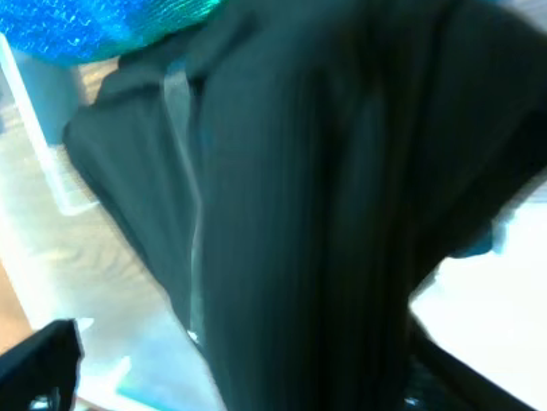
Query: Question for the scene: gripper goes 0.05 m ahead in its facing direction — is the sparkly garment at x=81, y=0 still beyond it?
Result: Yes.
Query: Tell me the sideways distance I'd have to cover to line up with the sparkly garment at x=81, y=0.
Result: 5.4 cm to the left.
